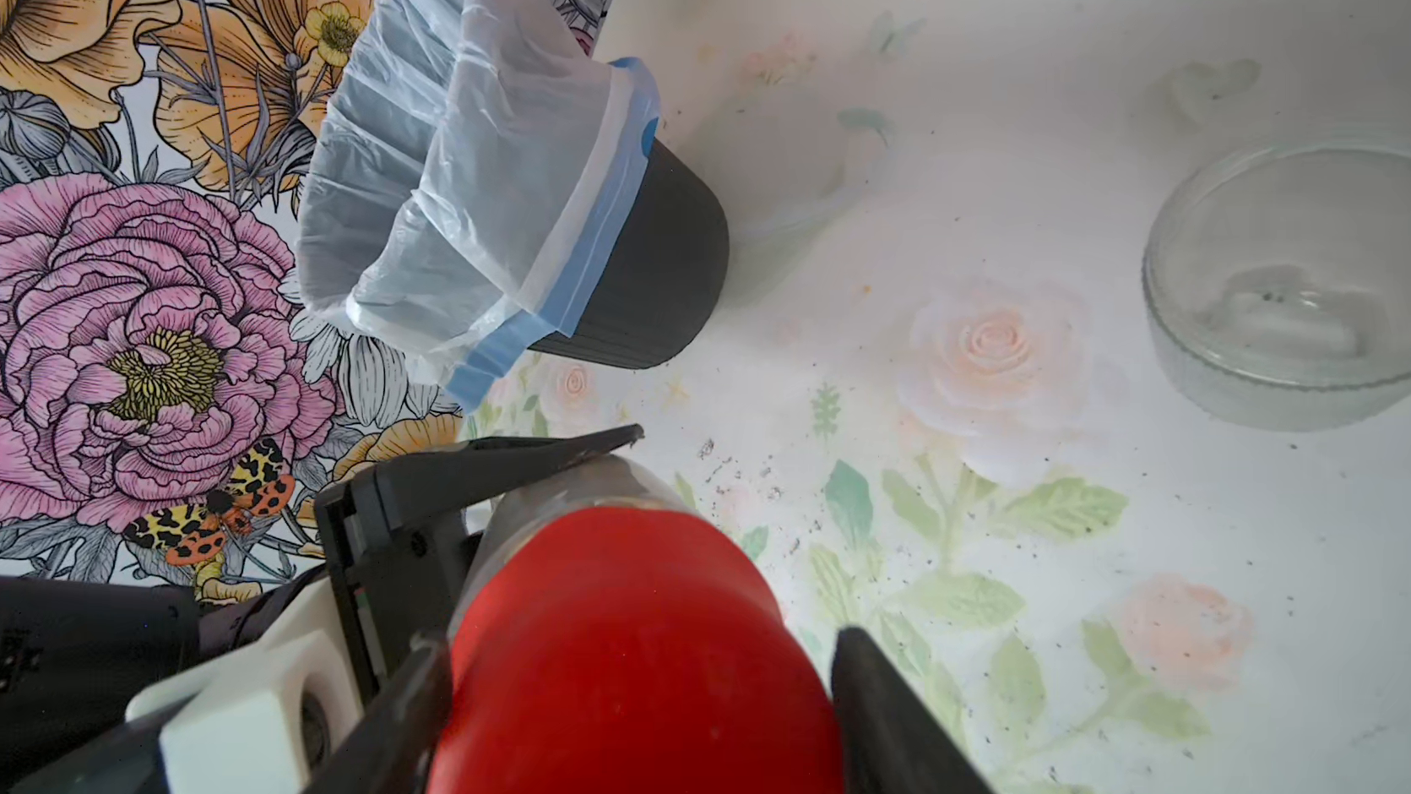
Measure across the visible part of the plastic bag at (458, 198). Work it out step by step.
Physical span ≈ 20.7 cm
Endpoints: (388, 343), (551, 8)
Span in the image = √((551 − 388)² + (343 − 8)²) = 373 px
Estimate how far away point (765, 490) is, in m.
0.421
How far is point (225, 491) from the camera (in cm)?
63.0
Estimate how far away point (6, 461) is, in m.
0.518
